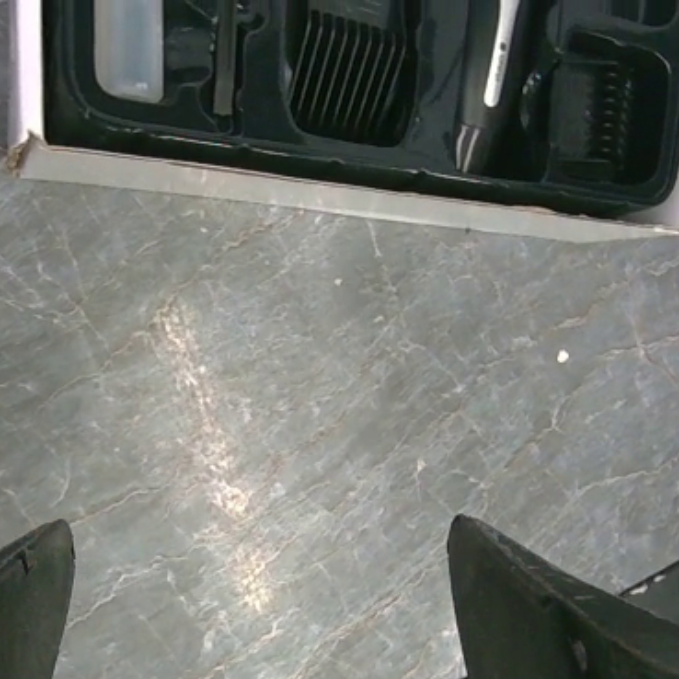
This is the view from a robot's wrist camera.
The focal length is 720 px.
The axial distance from the jaws to the white box @ (43, 161) is 12.8 centimetres.
To bring the tool in line with the white box @ (43, 161), nudge it left.
